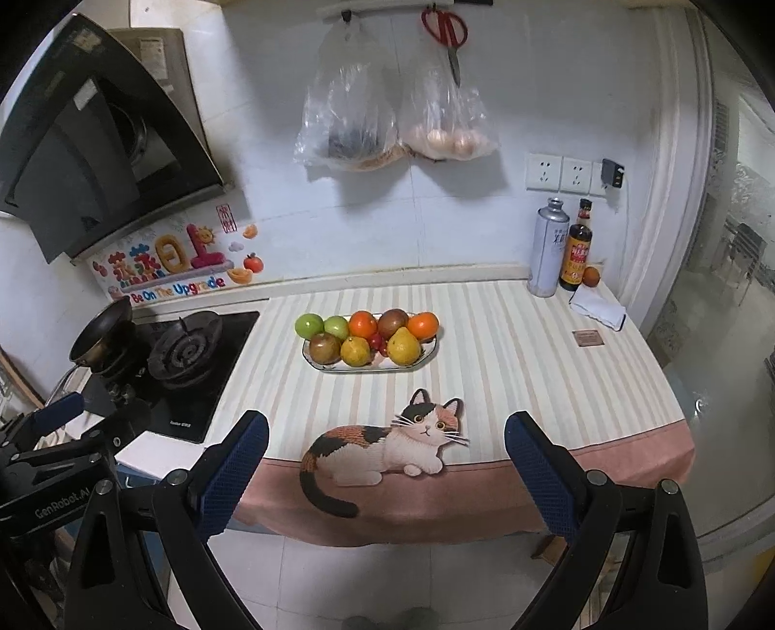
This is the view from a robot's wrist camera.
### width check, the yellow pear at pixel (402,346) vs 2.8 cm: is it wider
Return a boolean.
True

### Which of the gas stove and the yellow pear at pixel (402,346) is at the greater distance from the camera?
The gas stove

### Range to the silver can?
Approximately 55.0 cm

